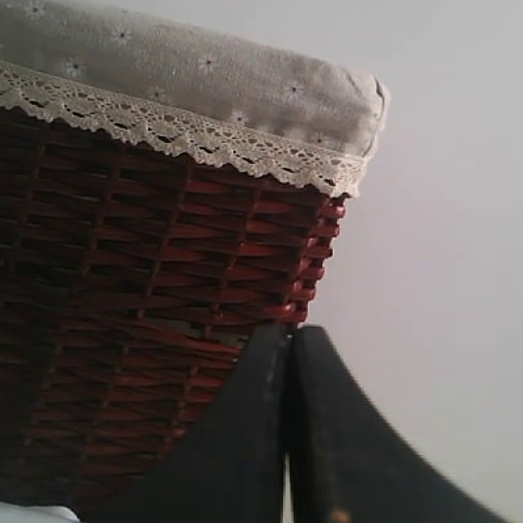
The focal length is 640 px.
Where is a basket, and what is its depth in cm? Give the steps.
Location: (66, 299)
Opposite edges: (117, 490), (128, 13)
Size in pixels = sqrt((128 - 117)^2 + (490 - 13)^2) = 477 px
True size ≈ 29.5 cm
Depth = focal length * true size / size in pixels = 640 * 29.5 / 477 = 39.6 cm
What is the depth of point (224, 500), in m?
0.066
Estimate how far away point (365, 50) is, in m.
0.633
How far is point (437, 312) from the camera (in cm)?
67.8
